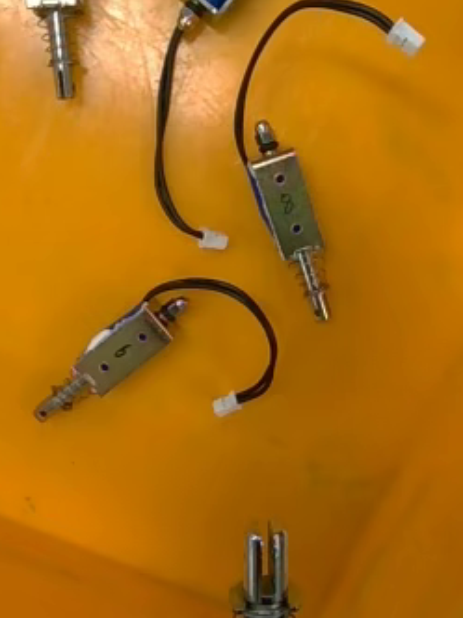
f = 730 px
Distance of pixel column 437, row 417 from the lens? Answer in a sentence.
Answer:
Pixel column 437, row 417 sits about 0.240 m away.
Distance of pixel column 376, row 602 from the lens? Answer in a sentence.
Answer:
Pixel column 376, row 602 sits about 0.226 m away.
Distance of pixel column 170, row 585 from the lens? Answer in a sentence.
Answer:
Pixel column 170, row 585 sits about 0.255 m away.
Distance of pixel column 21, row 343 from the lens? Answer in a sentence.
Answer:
Pixel column 21, row 343 sits about 0.235 m away.
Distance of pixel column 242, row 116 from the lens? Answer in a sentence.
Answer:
Pixel column 242, row 116 sits about 0.219 m away.
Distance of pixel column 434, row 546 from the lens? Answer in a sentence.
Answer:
Pixel column 434, row 546 sits about 0.209 m away.
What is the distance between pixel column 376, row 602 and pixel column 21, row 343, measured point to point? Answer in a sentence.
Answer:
I get 0.139 m.
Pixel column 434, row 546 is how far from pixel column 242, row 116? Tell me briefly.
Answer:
roughly 0.138 m
